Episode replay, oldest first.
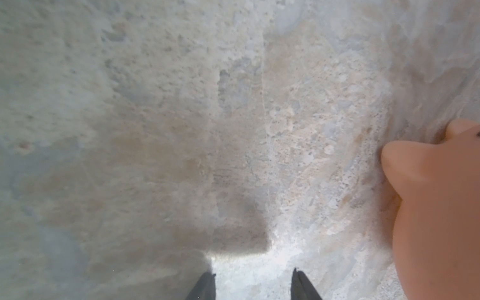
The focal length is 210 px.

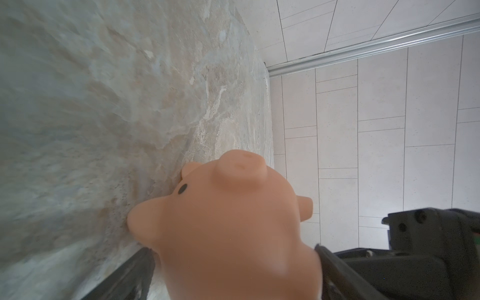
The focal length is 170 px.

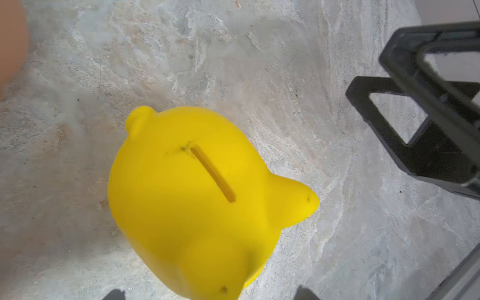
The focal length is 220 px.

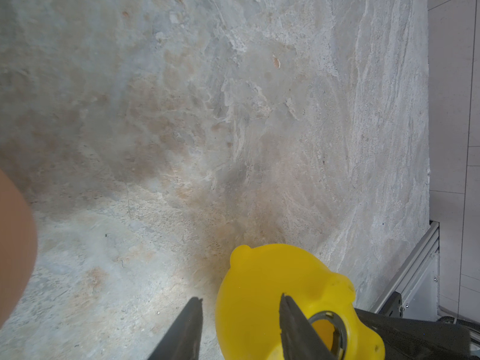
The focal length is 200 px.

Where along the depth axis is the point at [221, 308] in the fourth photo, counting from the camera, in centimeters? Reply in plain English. Roughly 13.1 cm.
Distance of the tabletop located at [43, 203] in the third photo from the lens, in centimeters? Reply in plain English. Approximately 14.1 cm.
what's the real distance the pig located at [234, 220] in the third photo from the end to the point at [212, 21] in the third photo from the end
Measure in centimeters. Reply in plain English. I'd say 23.9 cm.
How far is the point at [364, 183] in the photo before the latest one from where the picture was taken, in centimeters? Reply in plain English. The depth is 28.8 cm.
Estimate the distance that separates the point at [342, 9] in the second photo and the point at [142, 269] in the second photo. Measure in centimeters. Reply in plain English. It's about 58.6 cm.
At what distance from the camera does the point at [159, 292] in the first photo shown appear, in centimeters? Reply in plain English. 8.6 cm.
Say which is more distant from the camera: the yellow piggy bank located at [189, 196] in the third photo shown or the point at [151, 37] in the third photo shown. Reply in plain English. The point at [151, 37] in the third photo shown is deeper.
